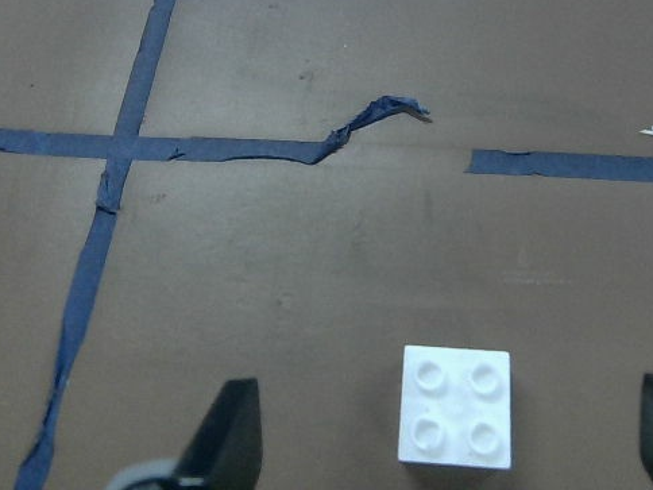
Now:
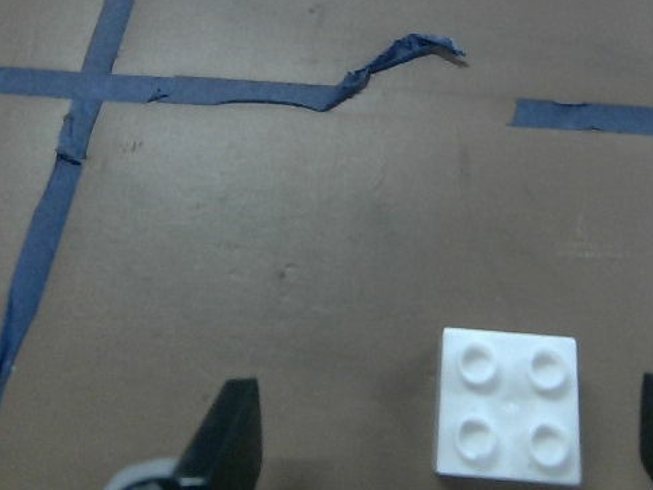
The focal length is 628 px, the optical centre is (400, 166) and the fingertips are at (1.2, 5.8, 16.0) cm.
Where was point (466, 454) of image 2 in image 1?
[420, 446]
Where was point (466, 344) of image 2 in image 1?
[421, 359]
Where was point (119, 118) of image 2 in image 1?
[145, 174]
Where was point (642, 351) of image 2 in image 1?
[570, 361]
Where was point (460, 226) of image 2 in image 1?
[424, 259]
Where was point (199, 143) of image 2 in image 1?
[210, 194]
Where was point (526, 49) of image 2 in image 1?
[481, 106]
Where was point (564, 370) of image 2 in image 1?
[498, 379]
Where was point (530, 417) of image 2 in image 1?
[471, 416]
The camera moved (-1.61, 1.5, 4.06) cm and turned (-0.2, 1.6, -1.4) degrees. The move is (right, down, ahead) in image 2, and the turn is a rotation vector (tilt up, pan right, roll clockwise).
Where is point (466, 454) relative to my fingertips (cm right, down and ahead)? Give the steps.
Same point in image 1: (420, 446)
Lens distortion: small
With the camera's turn undone = (420, 446) rotated by (0.2, -1.6, 1.4) degrees = (396, 443)
Shift in x = 396 − 466 = -70 px
Pixels from centre = 396 − 400 = -4 px
Depth = (focal length × move right − pixels from centre × move ahead) / shift = (628 × (-1.61) − (-4) × 4.06) / (-70) = (-1011.08 − (-16.24)) / (-70) = -994.84 / (-70) = 14.2 cm
Right of the camera = (x − centre x) × depth / focal length = (466 − 400) × 14.2 / 628 = 1.5 cm
Down from the camera = (y − centre y) × depth / focal length = (454 − 166) × 14.2 / 628 = 6.5 cm
From the fingertips = (right, down, depth) − fingertips = (1.5, 6.5, 14.2) − (1.2, 5.8, 16.0) = (0.3, 0.7, -1.8) cm
Would the fingertips close on that exact spot? yes
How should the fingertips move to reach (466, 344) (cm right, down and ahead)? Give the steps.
Same point in image 1: (421, 359)
Lens distortion: small
With the camera's turn undone = (421, 359) rotated by (0.2, -1.6, 1.4) degrees = (399, 357)
Shift in x = 399 − 466 = -67 px
Pixels from centre = 399 − 400 = -1 px
Depth = (focal length × move right − pixels from centre × move ahead) / shift = (628 × (-1.61) − (-1) × 4.06) / (-67) = (-1011.08 − (-4.06)) / (-67) = -1007.02 / (-67) = 15.0 cm
Right of the camera = (x − centre x) × depth / focal length = (466 − 400) × 15.0 / 628 = 1.6 cm
Down from the camera = (y − centre y) × depth / focal length = (344 − 166) × 15.0 / 628 = 4.3 cm
From the fingertips = (right, down, depth) − fingertips = (1.6, 4.3, 15.0) − (1.2, 5.8, 16.0) = (0.4, -1.5, -1.0) cm
Would the fingertips close on that exact spot? maybe
